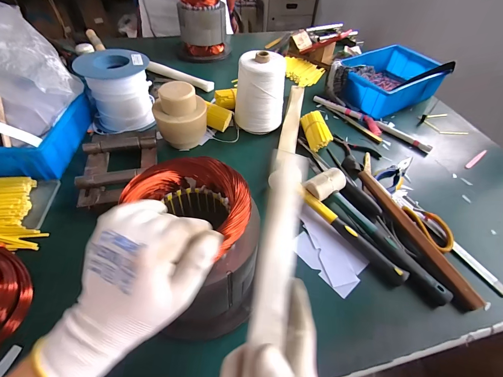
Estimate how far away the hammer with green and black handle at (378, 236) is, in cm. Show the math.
Edge pixels: (307, 181), (438, 305)
Real size ~ 31.4 cm
Size in pixels = sqrt((438 - 307)**2 + (305 - 181)**2) = 180 px
Focal length ~ 270 px
Distance from the camera = focal length * real size / size in pixels = 270 * 31.4 / 180 = 47.1 cm
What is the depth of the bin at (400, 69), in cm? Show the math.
Edge pixels: (340, 96), (440, 63)
Real size ~ 30.8 cm
Size in pixels = sqrt((440 - 340)**2 + (96 - 63)**2) = 105 px
Distance from the camera = focal length * real size / size in pixels = 270 * 30.8 / 105 = 79.2 cm
